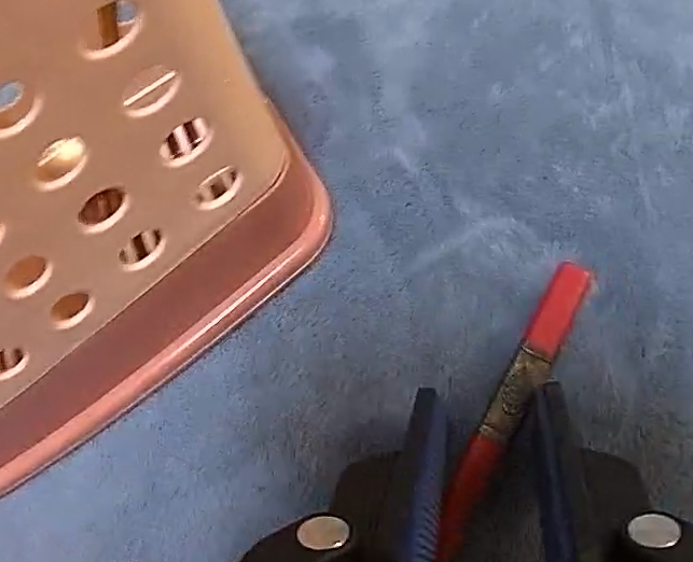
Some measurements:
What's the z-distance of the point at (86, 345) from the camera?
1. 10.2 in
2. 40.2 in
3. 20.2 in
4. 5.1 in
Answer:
4. 5.1 in
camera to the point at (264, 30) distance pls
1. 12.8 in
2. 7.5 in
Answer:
2. 7.5 in
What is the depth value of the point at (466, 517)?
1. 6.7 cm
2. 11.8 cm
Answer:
2. 11.8 cm
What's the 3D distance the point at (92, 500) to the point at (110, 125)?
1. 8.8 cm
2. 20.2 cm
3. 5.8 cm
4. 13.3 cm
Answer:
1. 8.8 cm
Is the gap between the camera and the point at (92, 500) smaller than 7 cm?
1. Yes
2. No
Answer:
2. No
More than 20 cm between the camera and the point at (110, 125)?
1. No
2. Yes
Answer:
1. No
